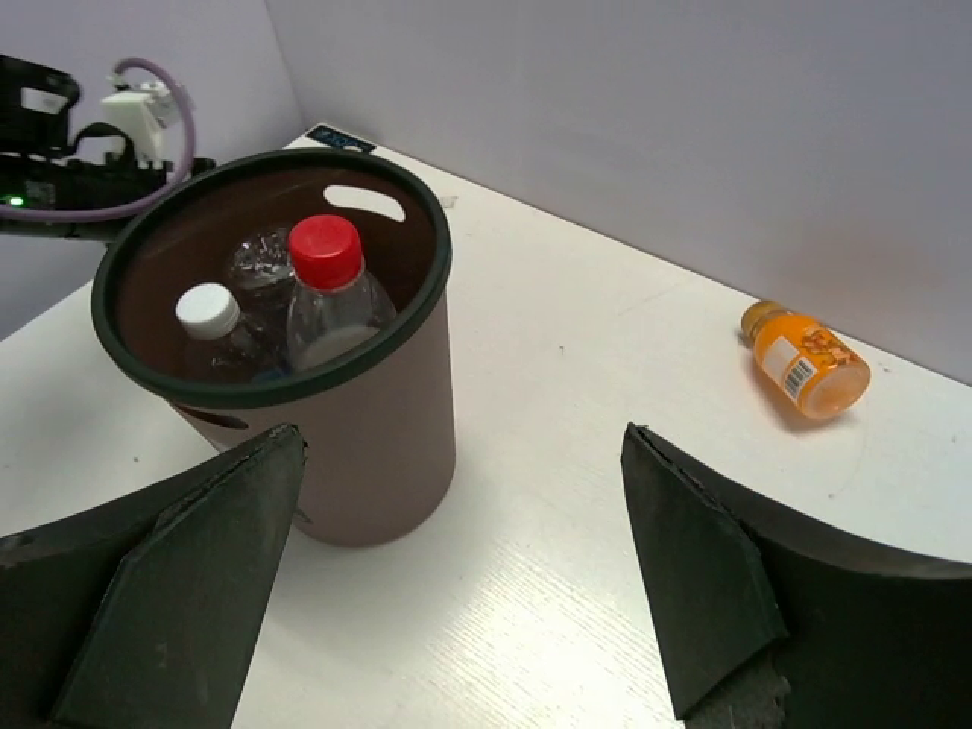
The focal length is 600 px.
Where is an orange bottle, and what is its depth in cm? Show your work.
Pixel: (811, 365)
Opposite edges: (752, 306), (850, 404)
Apparent size = √((850 - 752)² + (404 - 306)²) = 139 px
Actual size ≈ 12.1 cm
Depth = focal length × actual size / apparent size = 600 × 12.1 / 139 = 52.2 cm
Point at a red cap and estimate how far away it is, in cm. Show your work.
Pixel: (322, 242)
Opposite edges: (319, 216), (332, 290)
Apparent size = √((332 - 319)² + (290 - 216)²) = 75 px
Actual size ≈ 3.3 cm
Depth = focal length × actual size / apparent size = 600 × 3.3 / 75 = 26.4 cm
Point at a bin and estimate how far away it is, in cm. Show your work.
Pixel: (372, 410)
Opposite edges: (214, 444), (433, 196)
Apparent size = √((433 - 214)² + (444 - 196)²) = 331 px
Actual size ≈ 18.5 cm
Depth = focal length × actual size / apparent size = 600 × 18.5 / 331 = 33.5 cm
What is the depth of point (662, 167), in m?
0.582
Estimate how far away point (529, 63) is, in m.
0.591
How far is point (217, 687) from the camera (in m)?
0.105
